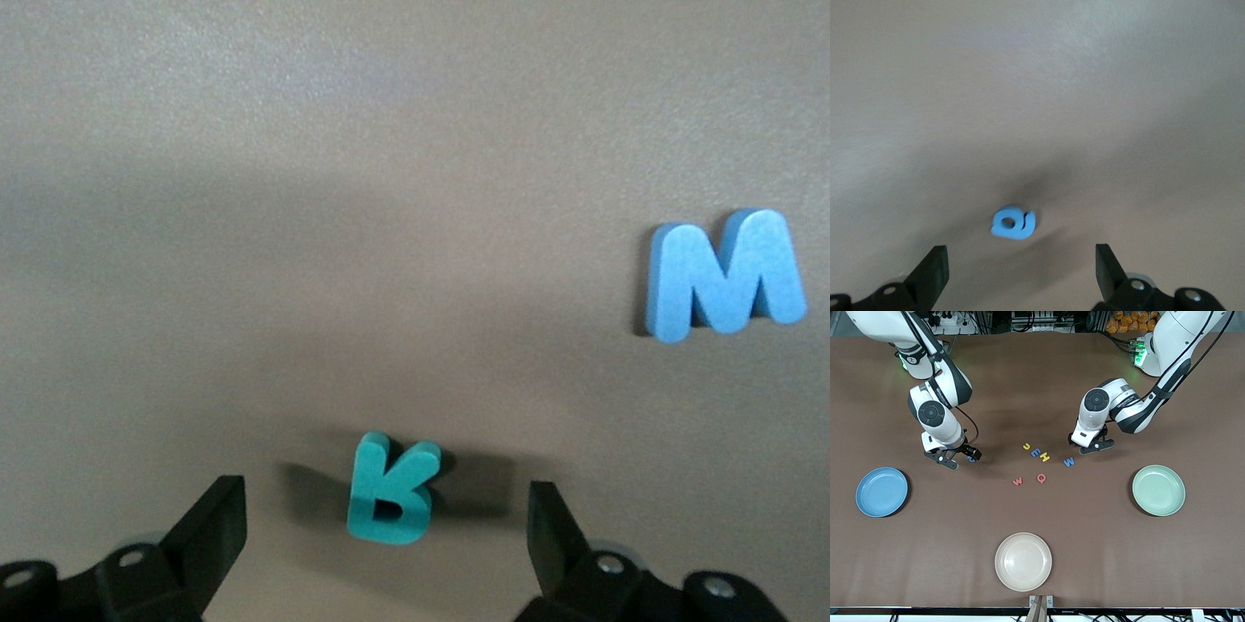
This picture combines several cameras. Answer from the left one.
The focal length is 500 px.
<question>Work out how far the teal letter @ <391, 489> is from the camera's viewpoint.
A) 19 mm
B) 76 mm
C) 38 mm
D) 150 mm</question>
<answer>D)</answer>
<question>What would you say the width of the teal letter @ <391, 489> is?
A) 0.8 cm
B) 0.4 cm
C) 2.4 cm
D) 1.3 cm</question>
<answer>C)</answer>
